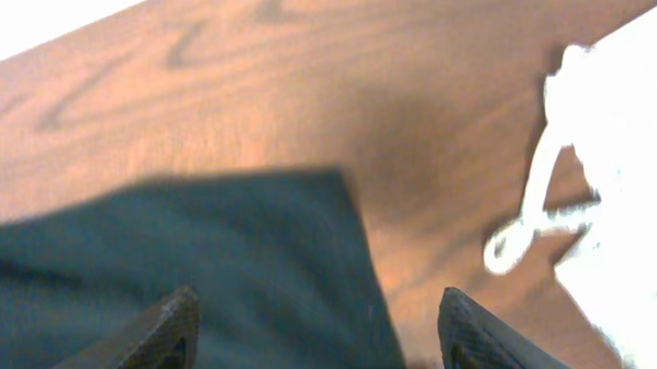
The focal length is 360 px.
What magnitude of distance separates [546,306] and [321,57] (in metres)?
0.225

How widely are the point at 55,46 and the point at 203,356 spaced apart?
1.120ft

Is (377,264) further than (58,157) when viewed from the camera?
No

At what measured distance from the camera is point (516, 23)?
253 millimetres

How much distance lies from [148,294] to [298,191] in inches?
5.06

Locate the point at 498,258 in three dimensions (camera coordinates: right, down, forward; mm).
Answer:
(99, 43, 209)

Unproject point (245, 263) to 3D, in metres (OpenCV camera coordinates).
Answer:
(-0.057, 0.054, 0.242)

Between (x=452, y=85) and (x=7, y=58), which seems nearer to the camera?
(x=452, y=85)

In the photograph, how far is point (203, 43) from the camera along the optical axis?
309 millimetres

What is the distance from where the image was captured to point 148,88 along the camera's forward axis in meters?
0.308

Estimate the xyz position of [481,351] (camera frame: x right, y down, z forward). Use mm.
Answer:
(31, 34, 72)

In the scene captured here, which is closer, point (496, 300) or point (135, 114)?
point (496, 300)

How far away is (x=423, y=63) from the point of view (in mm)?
260

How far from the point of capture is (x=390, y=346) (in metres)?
0.210

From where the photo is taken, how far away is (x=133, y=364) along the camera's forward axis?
62 millimetres

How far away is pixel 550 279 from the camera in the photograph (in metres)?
0.203

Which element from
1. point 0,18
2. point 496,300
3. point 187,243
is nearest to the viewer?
point 496,300

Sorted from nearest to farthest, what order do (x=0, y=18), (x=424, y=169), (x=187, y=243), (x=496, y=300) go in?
(x=496, y=300), (x=424, y=169), (x=187, y=243), (x=0, y=18)

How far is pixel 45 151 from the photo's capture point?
12.28 inches

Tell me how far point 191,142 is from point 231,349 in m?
0.158

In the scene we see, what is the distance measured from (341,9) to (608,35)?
0.186 m

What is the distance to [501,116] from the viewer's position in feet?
0.775

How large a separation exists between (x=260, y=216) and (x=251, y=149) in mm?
54
